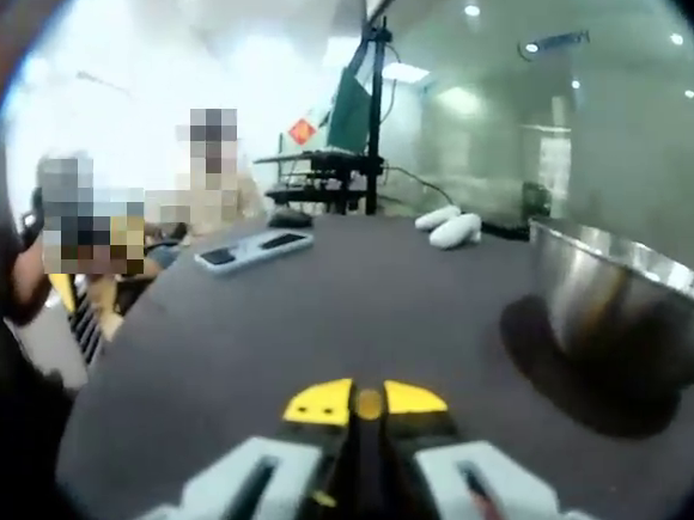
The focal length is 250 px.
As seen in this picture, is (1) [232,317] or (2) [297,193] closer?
(1) [232,317]

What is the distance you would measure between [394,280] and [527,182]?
525 mm

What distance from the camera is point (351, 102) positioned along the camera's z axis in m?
0.658

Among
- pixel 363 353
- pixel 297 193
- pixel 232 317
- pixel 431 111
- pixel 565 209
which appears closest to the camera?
pixel 363 353

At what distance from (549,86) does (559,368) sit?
0.632m

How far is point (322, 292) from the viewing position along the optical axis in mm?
233

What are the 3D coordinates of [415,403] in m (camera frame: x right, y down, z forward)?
(0.025, 0.055, 0.083)

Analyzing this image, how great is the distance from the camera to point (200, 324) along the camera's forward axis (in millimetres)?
171

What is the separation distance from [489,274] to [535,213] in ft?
1.266

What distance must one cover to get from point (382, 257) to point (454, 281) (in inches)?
3.99

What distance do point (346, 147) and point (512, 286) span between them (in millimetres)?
639

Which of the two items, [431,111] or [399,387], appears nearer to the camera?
[399,387]

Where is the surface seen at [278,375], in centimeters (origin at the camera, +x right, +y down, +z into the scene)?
(-4.1, 6.6, 13.1)

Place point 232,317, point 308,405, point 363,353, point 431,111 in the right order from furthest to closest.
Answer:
point 431,111, point 232,317, point 363,353, point 308,405

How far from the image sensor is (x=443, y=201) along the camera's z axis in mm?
910

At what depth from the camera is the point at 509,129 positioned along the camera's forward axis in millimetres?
522

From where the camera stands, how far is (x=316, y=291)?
23.4cm

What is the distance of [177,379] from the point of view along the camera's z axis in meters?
0.115

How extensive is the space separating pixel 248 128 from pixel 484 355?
3.166 meters

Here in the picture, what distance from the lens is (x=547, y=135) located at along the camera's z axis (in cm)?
40.1

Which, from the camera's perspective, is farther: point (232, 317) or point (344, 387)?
point (232, 317)

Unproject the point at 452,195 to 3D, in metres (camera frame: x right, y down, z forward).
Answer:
(0.388, -0.243, 0.855)

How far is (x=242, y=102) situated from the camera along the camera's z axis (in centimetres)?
240.8
